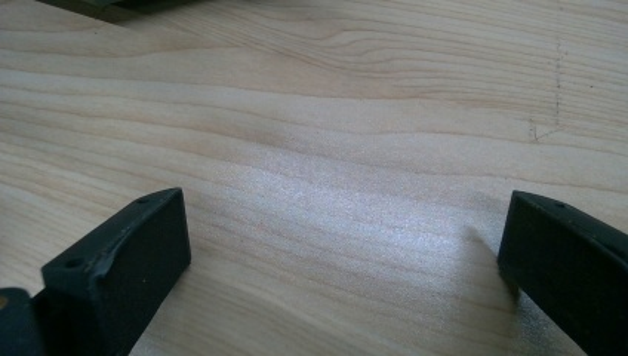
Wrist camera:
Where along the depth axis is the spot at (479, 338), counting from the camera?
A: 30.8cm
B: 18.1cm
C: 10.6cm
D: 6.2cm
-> C
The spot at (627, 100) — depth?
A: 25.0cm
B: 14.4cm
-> B
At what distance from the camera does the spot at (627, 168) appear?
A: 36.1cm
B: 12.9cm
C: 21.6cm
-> B
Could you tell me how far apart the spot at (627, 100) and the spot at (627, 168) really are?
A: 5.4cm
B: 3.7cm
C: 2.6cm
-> B
